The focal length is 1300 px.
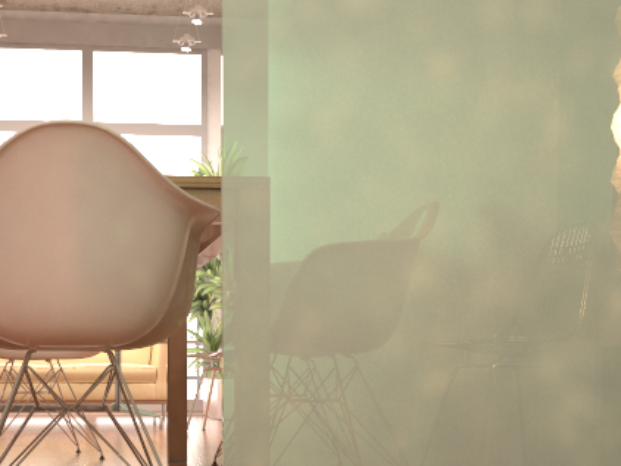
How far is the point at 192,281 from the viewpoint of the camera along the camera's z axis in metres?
3.22

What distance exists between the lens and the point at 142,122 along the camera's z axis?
451 inches

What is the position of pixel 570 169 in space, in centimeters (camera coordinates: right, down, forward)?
(34, -8, 175)

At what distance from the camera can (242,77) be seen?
168 cm

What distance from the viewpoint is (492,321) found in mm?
1714

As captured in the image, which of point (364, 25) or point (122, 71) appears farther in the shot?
point (122, 71)

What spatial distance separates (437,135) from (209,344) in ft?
29.0

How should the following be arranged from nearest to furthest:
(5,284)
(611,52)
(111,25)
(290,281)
(290,281)
(611,52)
(5,284)
(111,25)

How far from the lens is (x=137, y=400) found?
937 cm

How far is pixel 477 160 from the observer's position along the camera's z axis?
5.68ft

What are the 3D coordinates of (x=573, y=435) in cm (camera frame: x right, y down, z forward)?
(35, 27, 172)

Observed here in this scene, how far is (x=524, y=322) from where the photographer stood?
5.65 ft

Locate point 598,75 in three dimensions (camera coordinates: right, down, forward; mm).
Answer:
(370, -196, 1774)

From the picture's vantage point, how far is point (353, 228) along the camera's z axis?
1.69 metres

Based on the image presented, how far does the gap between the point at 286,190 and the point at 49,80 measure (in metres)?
9.99

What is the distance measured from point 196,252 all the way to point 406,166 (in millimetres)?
1542

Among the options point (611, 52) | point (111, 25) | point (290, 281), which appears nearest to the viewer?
point (290, 281)

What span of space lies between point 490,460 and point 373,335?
228mm

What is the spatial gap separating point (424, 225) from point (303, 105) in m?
0.22

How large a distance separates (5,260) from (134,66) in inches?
350

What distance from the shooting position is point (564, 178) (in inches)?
69.0

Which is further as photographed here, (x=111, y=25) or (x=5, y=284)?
(x=111, y=25)

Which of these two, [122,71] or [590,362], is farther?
[122,71]
